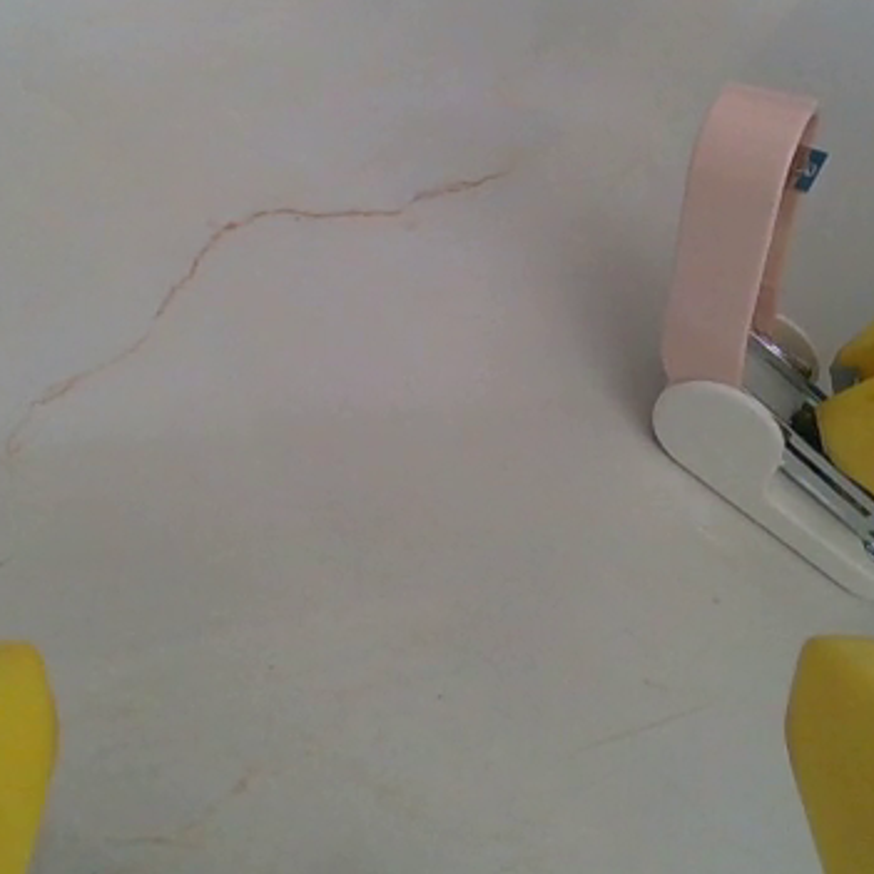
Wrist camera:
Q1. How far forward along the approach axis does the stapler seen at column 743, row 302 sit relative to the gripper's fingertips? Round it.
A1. 4 in.

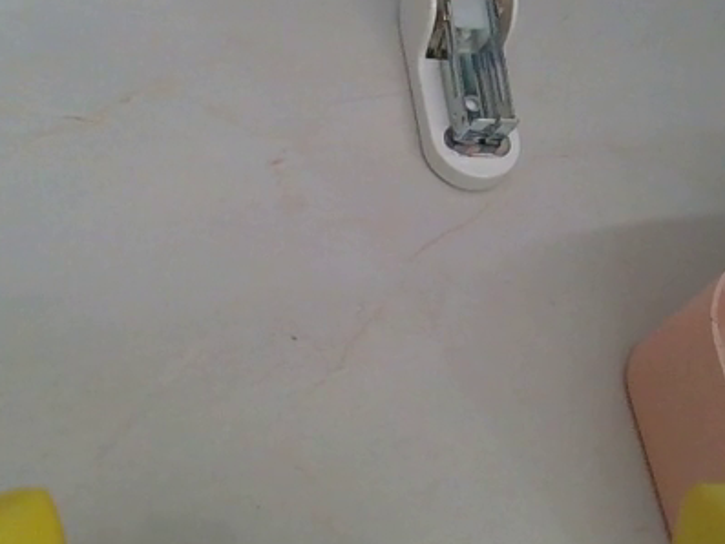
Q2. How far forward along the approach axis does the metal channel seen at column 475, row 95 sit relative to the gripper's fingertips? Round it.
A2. 5 in.

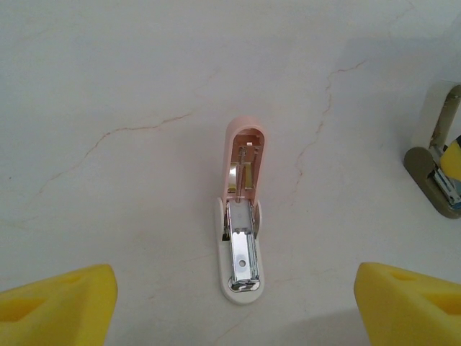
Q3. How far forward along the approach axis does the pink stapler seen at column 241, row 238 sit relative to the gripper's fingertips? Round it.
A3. 3 in.

